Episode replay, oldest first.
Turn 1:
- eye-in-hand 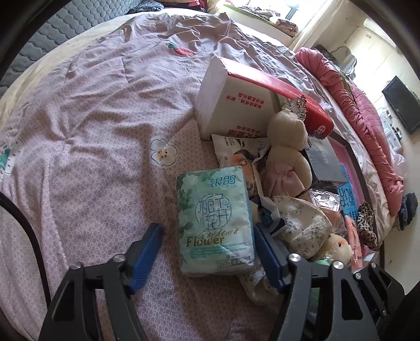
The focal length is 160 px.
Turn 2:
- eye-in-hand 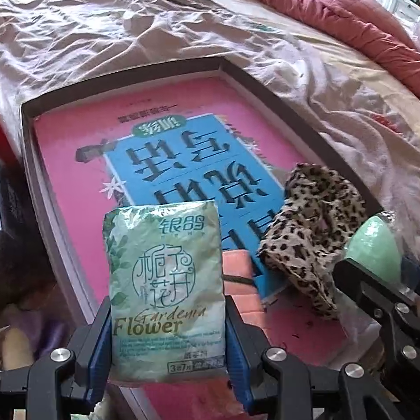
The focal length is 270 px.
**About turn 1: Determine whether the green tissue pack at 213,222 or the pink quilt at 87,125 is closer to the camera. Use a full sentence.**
Comparing the green tissue pack at 213,222 with the pink quilt at 87,125, the nearer to the camera is the green tissue pack.

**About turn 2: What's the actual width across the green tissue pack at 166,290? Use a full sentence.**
Measured across, the green tissue pack at 166,290 comes to 1.7 inches.

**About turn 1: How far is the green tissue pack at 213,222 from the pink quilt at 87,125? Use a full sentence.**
The green tissue pack at 213,222 and the pink quilt at 87,125 are 6.3 inches apart.

